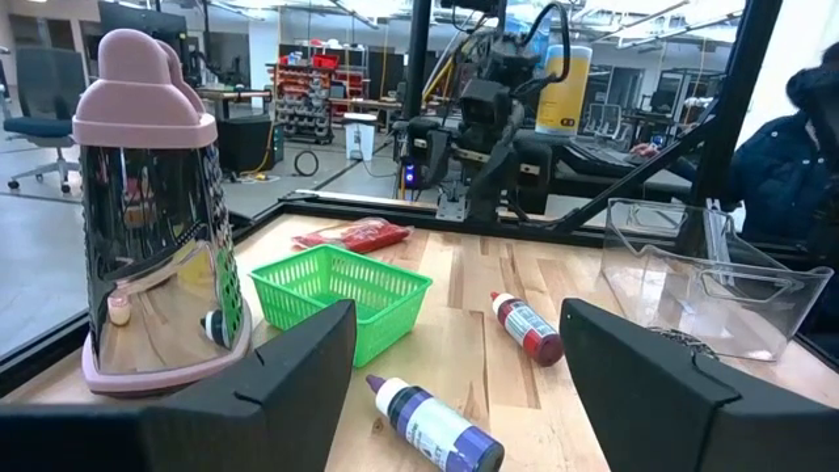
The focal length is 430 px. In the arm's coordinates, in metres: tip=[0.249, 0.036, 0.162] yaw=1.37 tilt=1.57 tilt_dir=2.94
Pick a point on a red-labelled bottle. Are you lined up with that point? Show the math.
Red-labelled bottle: at (528, 328)
Going straight down, the gripper lands: below the image
Error right in the image ≈ 0.101 m
Error up in the image ≈ 0.259 m
Image right, in the arm's axes = (cos(yaw), sin(yaw)) = (cos(1.37), sin(1.37)) = (0.199, 0.980)
Image up, in the arm's axes = (-sin(yaw), cos(yaw)) = (-0.980, 0.199)
Move = error right · image right + error up · image up = 0.101 · (0.199, 0.980) + 0.259 · (-0.980, 0.199) = (-0.234, 0.151) m
Target = tip + move = (0.249, 0.036) + (-0.234, 0.151) = (0.015, 0.187) m
Distance to move = √((-0.234)² + 0.151²) = 0.278 m
Lined up (within 0.02 m)? 0.278 ≥ 0.02, so no
